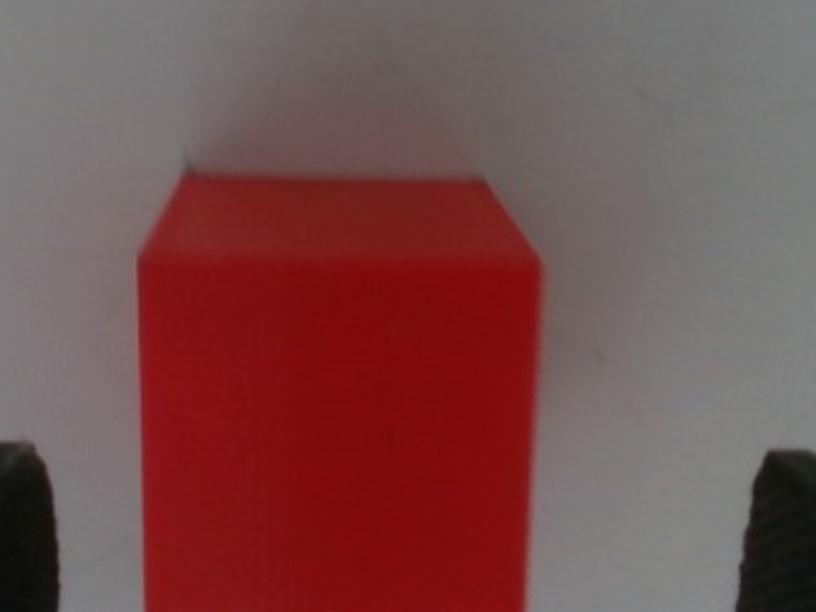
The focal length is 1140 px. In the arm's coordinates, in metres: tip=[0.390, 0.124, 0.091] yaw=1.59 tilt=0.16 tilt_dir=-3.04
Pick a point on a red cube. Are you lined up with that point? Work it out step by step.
Red cube: at (338, 401)
Spot straight below the gripper: (395, 427)
Gap right in the picture ≈ -0.007 m
Gap up in the picture ≈ 0.003 m
Picture right, in the arm's axes = (cos(yaw), sin(yaw)) = (cos(1.59), sin(1.59)) = (-0.019, 1.000)
Picture up, in the arm's axes = (-sin(yaw), cos(yaw)) = (-1.000, -0.019)
Move = gap right · picture right + gap up · picture up = -0.007 · (-0.019, 1.000) + 0.003 · (-1.000, -0.019) = (-0.003, -0.007) m
Goal = tip + move = (0.390, 0.124) + (-0.003, -0.007) = (0.387, 0.117) m
Length of the move = √((-0.003)² + (-0.007)²) = 0.008 m
Lined up (within 0.02 m)? 0.008 < 0.02, so yes
